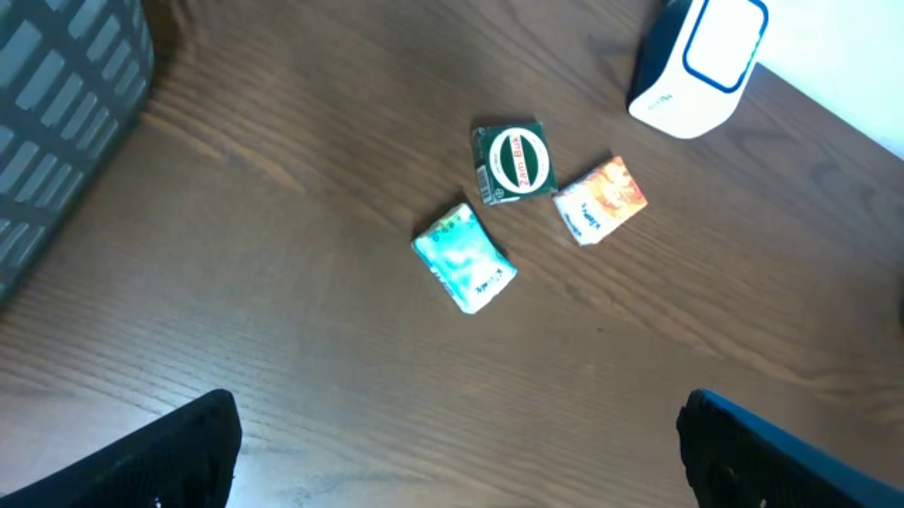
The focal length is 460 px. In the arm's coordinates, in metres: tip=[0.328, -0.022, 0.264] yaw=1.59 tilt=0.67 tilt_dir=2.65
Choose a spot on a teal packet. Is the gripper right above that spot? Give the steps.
Teal packet: pixel (465, 257)
Going straight down, the gripper lands at: (324, 336)
Gap right in the picture ≈ 0.101 m
Gap up in the picture ≈ 0.062 m
Picture right, in the arm's axes = (cos(yaw), sin(yaw)) = (cos(1.59), sin(1.59)) = (-0.019, 1.000)
Picture up, in the arm's axes = (-sin(yaw), cos(yaw)) = (-1.000, -0.019)
Move = gap right * picture right + gap up * picture up = 0.101 * (-0.019, 1.000) + 0.062 * (-1.000, -0.019) = (-0.064, 0.100) m
New position = tip + move = (0.328, -0.022) + (-0.064, 0.100) = (0.264, 0.078) m
Distance to move = sqrt((-0.064)^2 + 0.100^2) = 0.119 m
Lined up (within 0.02 m)? 0.119 >= 0.02, so no
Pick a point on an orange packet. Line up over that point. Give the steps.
Orange packet: pixel (601, 201)
Going straight down, the gripper lands at: (324, 336)
Gap right in the picture ≈ 0.233 m
Gap up in the picture ≈ 0.120 m
Picture right, in the arm's axes = (cos(yaw), sin(yaw)) = (cos(1.59), sin(1.59)) = (-0.019, 1.000)
Picture up, in the arm's axes = (-sin(yaw), cos(yaw)) = (-1.000, -0.019)
Move = gap right * picture right + gap up * picture up = 0.233 * (-0.019, 1.000) + 0.120 * (-1.000, -0.019) = (-0.124, 0.231) m
New position = tip + move = (0.328, -0.022) + (-0.124, 0.231) = (0.204, 0.209) m
Distance to move = sqrt((-0.124)^2 + 0.231^2) = 0.262 m
Lined up before moving (within 0.02 m)? 0.262 >= 0.02, so no
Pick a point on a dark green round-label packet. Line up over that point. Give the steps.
Dark green round-label packet: pixel (512, 162)
Going straight down, the gripper lands at: (324, 336)
Gap right in the picture ≈ 0.146 m
Gap up in the picture ≈ 0.145 m
Picture right, in the arm's axes = (cos(yaw), sin(yaw)) = (cos(1.59), sin(1.59)) = (-0.019, 1.000)
Picture up, in the arm's axes = (-sin(yaw), cos(yaw)) = (-1.000, -0.019)
Move = gap right * picture right + gap up * picture up = 0.146 * (-0.019, 1.000) + 0.145 * (-1.000, -0.019) = (-0.148, 0.143) m
New position = tip + move = (0.328, -0.022) + (-0.148, 0.143) = (0.180, 0.121) m
Distance to move = sqrt((-0.148)^2 + 0.143^2) = 0.206 m
Lined up before moving (within 0.02 m)? 0.206 >= 0.02, so no
